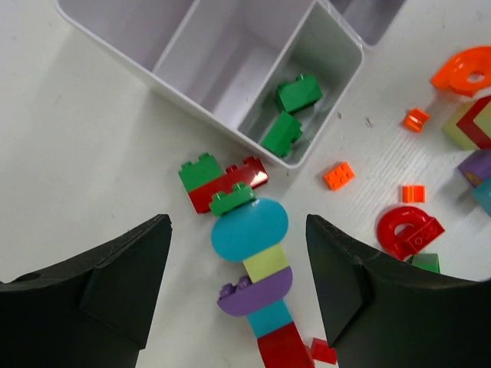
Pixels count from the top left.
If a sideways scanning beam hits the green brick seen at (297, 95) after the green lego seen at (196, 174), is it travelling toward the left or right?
right

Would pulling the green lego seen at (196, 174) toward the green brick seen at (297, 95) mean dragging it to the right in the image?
yes

